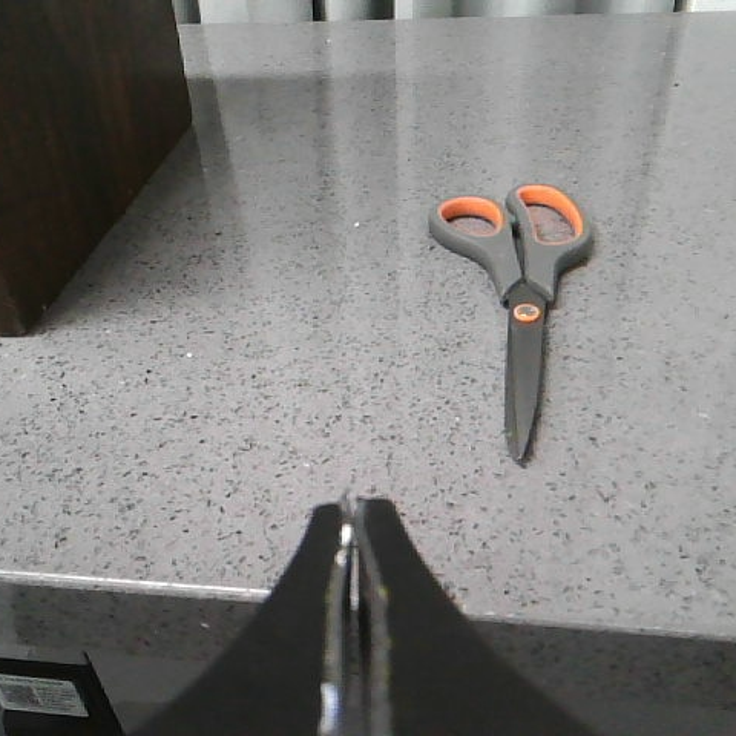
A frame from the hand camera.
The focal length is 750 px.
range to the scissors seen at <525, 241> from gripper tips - 27.5 cm
